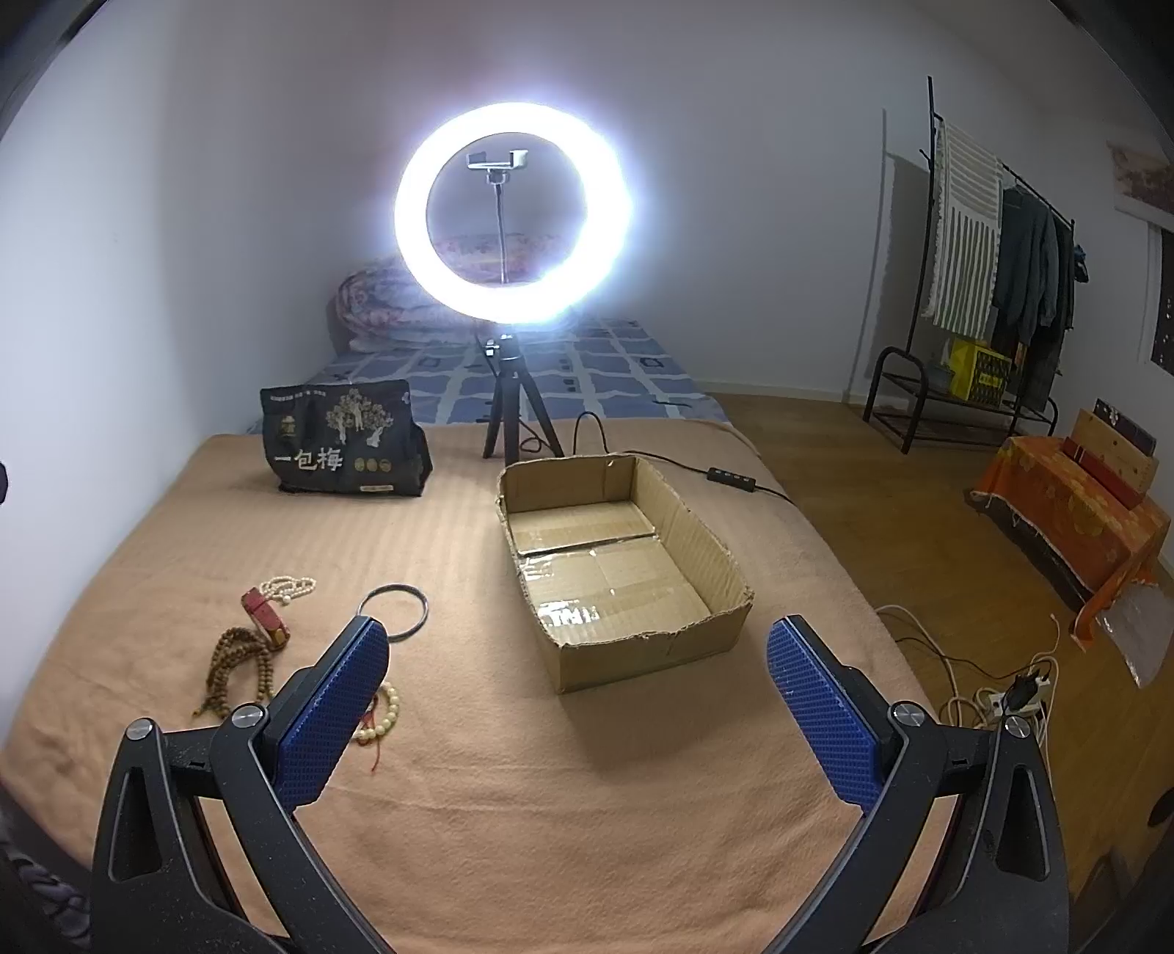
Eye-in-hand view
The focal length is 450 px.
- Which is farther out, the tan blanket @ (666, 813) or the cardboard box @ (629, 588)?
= cardboard box
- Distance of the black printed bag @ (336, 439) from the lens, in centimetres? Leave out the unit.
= 52.7
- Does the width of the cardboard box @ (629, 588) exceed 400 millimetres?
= no
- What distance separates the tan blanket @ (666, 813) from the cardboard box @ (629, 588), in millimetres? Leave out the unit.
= 219
